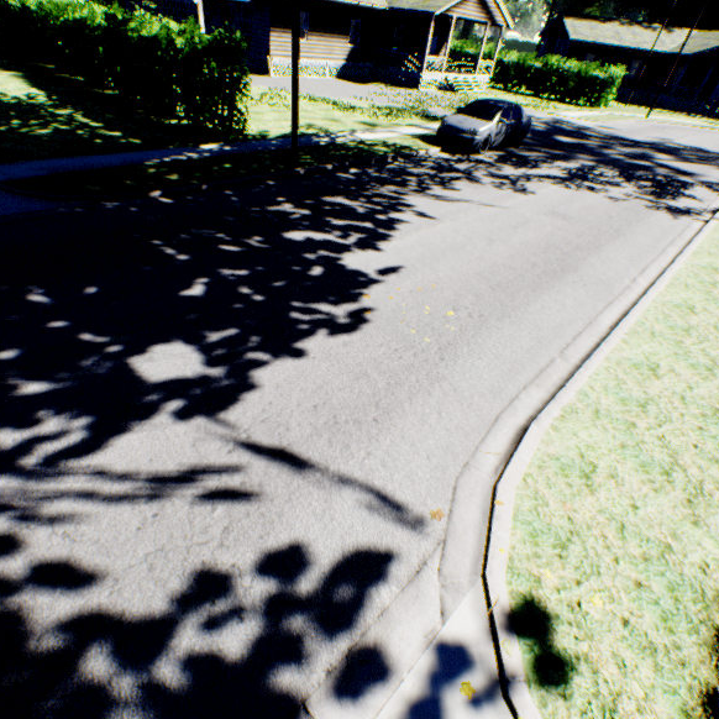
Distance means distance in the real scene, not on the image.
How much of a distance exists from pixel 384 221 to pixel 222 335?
5.38m

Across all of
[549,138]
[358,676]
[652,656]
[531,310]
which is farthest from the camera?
[549,138]

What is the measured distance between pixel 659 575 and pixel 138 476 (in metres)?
4.68

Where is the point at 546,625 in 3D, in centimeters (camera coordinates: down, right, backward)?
(202, 142, -301)

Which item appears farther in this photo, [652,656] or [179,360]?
[179,360]

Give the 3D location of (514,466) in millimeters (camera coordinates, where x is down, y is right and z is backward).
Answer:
(1113, 1607, -4132)

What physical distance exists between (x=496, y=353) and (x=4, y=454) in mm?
5805

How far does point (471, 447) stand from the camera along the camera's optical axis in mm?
4375

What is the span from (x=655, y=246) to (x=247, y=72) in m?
12.4

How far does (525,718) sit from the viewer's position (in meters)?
2.57

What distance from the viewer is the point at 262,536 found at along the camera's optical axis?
3.33 metres

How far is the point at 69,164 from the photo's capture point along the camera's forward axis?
936 cm

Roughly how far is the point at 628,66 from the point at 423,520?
59536 mm

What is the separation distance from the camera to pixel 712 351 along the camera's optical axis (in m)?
6.34

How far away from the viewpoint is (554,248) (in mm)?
9128

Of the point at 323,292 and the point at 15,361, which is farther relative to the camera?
the point at 323,292

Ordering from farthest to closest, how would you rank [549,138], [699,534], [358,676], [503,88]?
[503,88]
[549,138]
[699,534]
[358,676]

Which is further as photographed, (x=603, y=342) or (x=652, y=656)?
(x=603, y=342)

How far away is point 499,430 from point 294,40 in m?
10.8

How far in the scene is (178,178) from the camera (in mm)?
9510

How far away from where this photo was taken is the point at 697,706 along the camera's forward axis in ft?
9.04

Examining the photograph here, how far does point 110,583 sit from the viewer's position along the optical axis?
292 cm

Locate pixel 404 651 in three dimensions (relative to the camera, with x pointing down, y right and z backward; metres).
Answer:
(2.11, 0.32, -2.84)
